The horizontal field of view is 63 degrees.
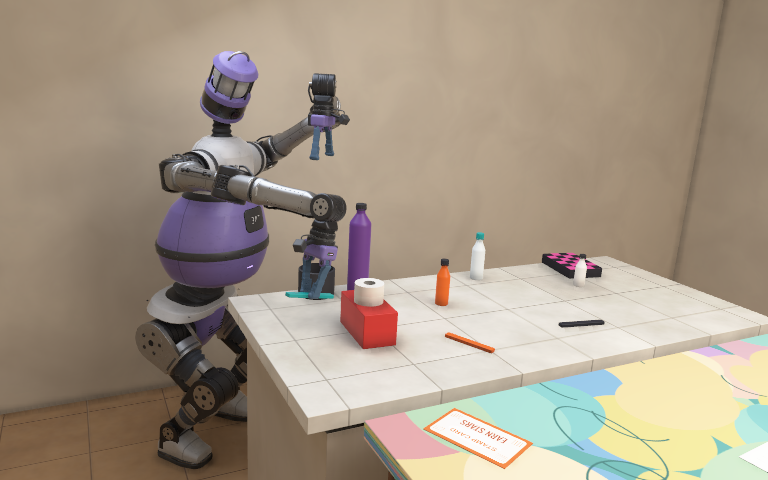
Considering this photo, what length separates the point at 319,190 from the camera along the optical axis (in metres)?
2.844

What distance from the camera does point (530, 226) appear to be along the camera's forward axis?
11.329 ft

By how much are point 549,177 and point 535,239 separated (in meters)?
0.352

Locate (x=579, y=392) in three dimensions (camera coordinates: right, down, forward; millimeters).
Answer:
(435, 339, 1389)

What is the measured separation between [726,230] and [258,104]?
112.51 inches

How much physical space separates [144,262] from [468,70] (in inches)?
68.05

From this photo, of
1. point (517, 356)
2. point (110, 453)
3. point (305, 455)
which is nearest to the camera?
point (305, 455)

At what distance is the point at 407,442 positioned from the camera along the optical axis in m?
1.167

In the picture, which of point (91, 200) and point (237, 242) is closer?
point (237, 242)

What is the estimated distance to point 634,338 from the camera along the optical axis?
1698 mm

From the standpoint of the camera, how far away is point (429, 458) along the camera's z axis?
112.2 cm

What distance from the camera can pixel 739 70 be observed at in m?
3.600

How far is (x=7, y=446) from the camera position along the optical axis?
229.5cm

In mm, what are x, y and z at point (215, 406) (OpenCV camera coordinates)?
(-567, 560, 2100)

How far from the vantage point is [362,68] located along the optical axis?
278.3 cm

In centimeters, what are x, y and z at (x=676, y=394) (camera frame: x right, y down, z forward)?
(65.7, 34.7, 140.4)

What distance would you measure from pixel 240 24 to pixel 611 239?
8.103 feet

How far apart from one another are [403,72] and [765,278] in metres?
2.398

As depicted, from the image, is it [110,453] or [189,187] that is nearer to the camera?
[189,187]

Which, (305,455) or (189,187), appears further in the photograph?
(189,187)

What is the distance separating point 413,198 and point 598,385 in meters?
1.768

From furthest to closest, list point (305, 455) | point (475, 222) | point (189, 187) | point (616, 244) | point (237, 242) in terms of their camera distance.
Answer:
point (616, 244), point (475, 222), point (237, 242), point (189, 187), point (305, 455)

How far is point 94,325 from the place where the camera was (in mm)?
2562
